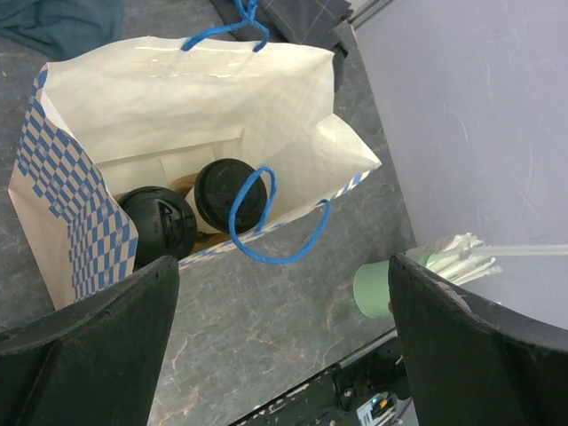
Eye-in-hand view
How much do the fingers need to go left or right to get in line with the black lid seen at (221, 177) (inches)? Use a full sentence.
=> Centering the tool tip on the black lid seen at (221, 177) calls for a sideways translation of 2.8 inches left.
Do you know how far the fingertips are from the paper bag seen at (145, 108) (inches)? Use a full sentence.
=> The paper bag is located 11.3 inches from the end effector's fingertips.
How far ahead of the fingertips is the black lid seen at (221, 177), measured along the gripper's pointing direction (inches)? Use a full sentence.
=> The fingertips would come level with the black lid seen at (221, 177) after a forward move of 9.0 inches.
